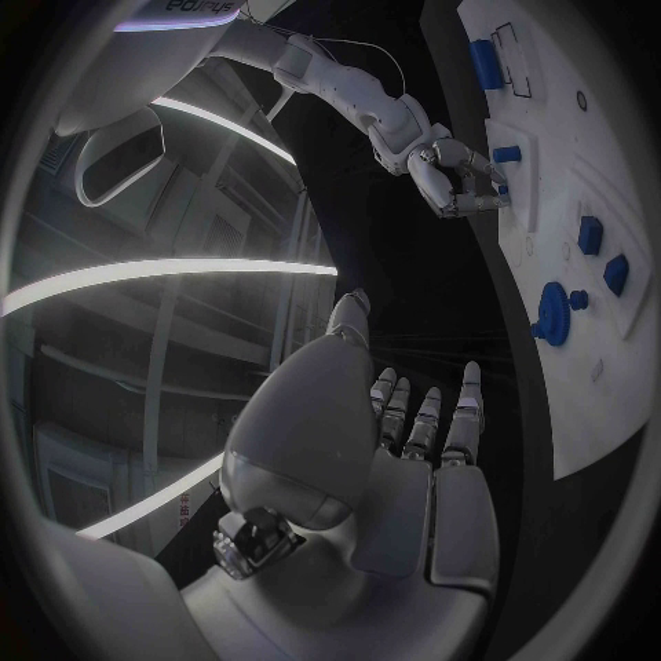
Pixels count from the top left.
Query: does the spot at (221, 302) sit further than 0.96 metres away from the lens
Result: Yes
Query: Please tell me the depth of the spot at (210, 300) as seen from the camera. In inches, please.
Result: Somewhere near 76.8 inches.
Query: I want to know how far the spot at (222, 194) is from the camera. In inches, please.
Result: Roughly 78.4 inches.
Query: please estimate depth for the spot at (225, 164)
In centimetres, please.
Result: 193.8 centimetres or so.
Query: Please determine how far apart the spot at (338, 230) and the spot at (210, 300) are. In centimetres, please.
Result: Roughly 163.0 centimetres in a straight line.
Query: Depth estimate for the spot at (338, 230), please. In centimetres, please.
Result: Approximately 158.8 centimetres.
